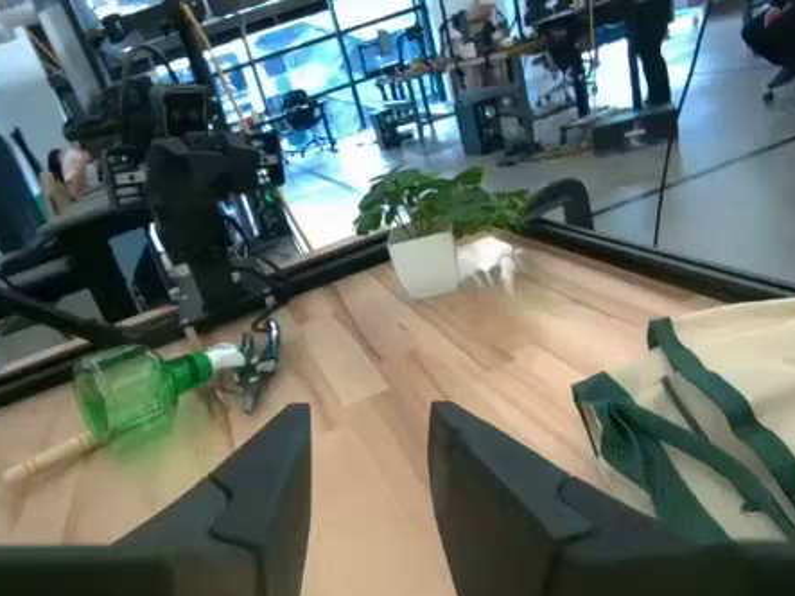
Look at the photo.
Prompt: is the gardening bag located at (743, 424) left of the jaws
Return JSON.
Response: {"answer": false}

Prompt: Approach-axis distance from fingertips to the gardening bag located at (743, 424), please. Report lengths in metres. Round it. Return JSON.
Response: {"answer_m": 0.11}

